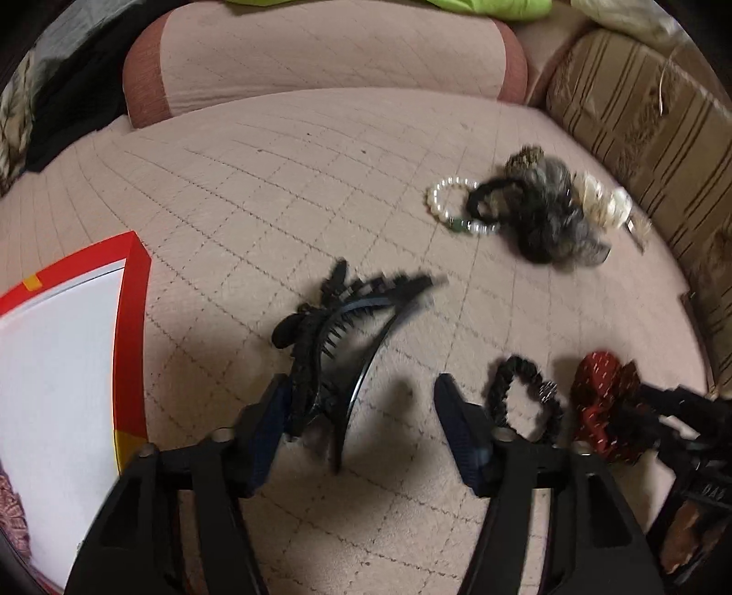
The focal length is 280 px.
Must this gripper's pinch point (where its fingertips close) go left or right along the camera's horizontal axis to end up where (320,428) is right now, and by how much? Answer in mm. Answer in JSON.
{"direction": "left", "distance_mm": 21}

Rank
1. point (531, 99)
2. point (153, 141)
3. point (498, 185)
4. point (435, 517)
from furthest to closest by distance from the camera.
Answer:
point (531, 99), point (153, 141), point (498, 185), point (435, 517)

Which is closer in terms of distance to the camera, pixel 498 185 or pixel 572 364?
pixel 572 364

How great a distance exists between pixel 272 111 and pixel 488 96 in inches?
17.19

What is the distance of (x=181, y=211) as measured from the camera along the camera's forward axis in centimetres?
17.9

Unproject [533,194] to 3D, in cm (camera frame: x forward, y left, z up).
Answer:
(17.3, -12.8, 8.4)

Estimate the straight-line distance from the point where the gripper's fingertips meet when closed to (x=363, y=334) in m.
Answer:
0.028

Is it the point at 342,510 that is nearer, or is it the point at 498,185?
the point at 342,510

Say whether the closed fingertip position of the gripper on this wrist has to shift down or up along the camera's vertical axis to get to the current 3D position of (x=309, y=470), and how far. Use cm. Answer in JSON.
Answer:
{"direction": "down", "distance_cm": 4.2}

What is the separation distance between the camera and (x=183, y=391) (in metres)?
0.121

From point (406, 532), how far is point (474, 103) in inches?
21.67

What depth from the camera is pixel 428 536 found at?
0.326 ft

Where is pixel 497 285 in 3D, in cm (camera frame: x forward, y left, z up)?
(17.8, -9.1, 1.4)

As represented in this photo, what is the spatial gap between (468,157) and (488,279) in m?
0.159

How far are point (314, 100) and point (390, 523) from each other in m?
0.423

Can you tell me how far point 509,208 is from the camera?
7.39 inches

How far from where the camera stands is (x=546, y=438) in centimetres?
12.5

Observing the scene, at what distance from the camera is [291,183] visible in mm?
202

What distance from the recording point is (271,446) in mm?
80

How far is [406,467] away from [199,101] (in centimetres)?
52.0

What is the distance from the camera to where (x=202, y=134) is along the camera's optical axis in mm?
239

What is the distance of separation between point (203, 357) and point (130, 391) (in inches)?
1.86

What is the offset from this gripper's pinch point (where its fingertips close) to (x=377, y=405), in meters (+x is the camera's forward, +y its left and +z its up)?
(0.002, -0.007, -0.014)

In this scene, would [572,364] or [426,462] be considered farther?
[572,364]

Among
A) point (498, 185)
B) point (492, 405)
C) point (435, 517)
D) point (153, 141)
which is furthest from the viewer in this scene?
point (153, 141)

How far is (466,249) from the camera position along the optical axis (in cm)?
19.0

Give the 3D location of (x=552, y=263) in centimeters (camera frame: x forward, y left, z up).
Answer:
(19.7, -15.9, 3.5)
